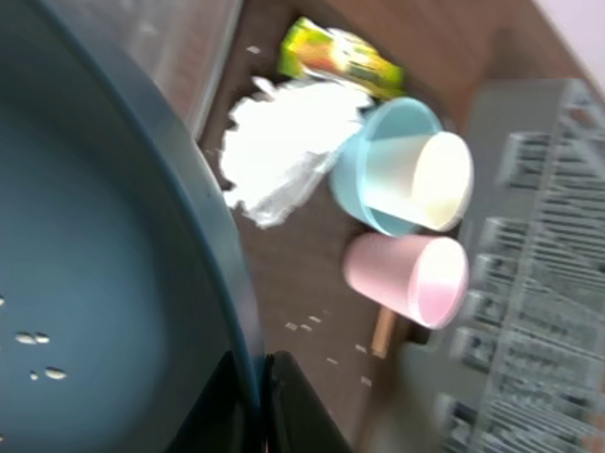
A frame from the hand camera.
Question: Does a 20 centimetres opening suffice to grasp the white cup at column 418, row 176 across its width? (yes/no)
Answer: yes

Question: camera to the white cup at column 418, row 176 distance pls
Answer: Somewhere near 36.5 centimetres.

